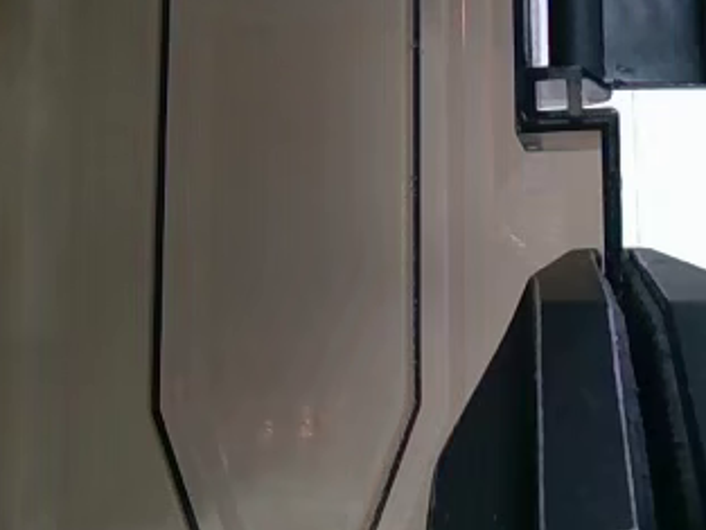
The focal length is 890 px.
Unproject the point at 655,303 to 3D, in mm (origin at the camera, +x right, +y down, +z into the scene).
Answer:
(26, 3, 74)

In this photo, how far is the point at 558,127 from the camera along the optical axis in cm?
9.6

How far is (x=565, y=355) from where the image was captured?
7.0 centimetres

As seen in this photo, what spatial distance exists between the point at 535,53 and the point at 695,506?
0.185ft

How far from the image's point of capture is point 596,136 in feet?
0.325

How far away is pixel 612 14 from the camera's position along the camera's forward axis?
9.1 centimetres

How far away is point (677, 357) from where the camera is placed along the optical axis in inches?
2.62

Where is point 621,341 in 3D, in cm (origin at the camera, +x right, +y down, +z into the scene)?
(2.2, 0.6, 7.2)

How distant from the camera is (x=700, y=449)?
60mm

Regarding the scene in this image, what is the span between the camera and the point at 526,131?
0.325ft

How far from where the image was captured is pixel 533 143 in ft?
0.336

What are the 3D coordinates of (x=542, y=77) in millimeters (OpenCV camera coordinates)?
(20, -20, 92)

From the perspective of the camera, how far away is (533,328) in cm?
7.5
